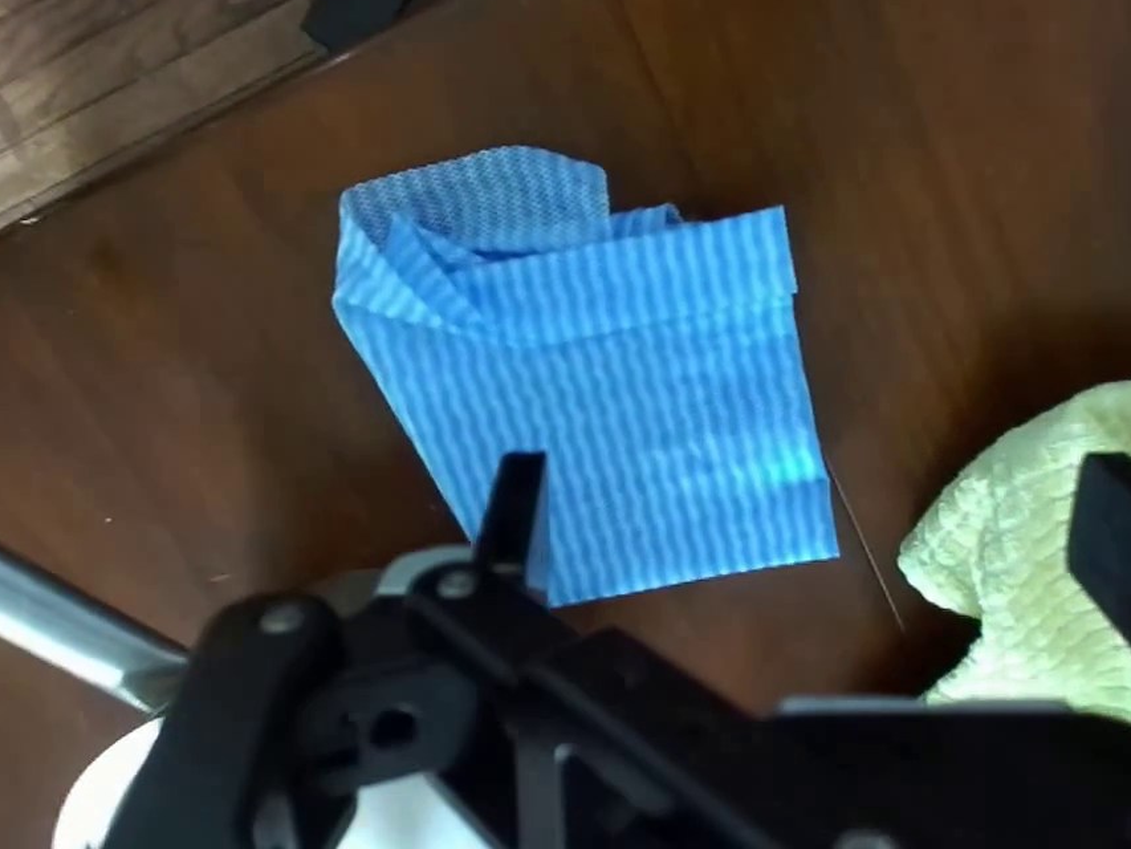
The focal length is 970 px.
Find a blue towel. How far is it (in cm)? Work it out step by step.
Location: (568, 329)
Edges: (540, 151), (614, 594)
Span in the image = sqrt((614 - 540)^2 + (594 - 151)^2) = 449 px
Actual span: about 16.0 cm
Distance = focal length * actual span / span in the image = 970 * 16.0 / 449 = 34.6 cm
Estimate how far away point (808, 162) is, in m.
0.320
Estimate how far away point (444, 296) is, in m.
0.314
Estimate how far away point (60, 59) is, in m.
1.111
